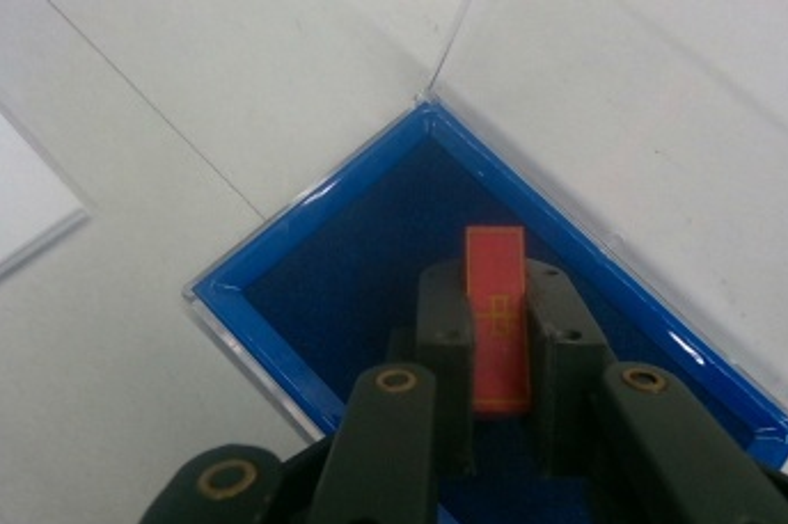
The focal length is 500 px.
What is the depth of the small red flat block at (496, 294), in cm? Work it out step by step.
True size ≈ 3.5 cm
Endpoints: (494, 226), (500, 414)
Size in pixels = √((500 − 494)² + (414 − 226)²) = 188 px
Distance from the camera = focal length × true size ÷ size in pixels = 500 × 3.5 ÷ 188 = 9.3 cm
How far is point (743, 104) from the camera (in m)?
0.176
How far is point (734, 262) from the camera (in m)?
0.156
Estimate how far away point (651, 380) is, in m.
0.072
